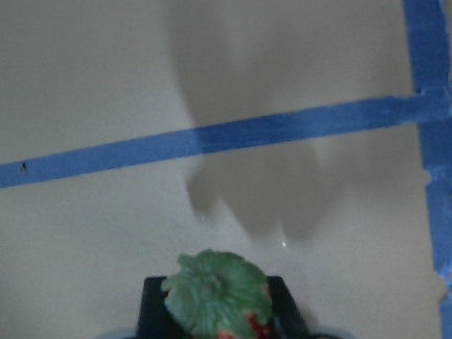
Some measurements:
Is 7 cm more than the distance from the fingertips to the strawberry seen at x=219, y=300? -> Yep.
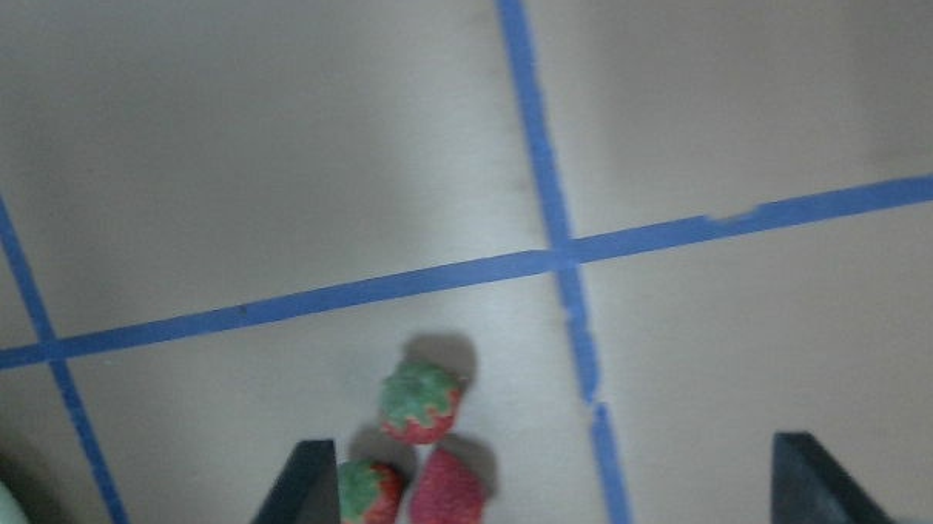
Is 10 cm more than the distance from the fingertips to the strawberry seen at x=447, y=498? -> Nope.
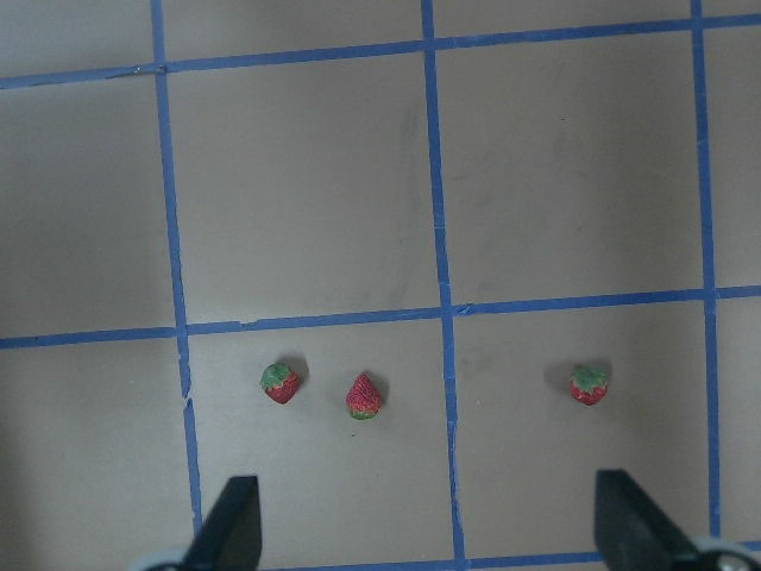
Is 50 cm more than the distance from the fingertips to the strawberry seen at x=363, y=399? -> Yep.
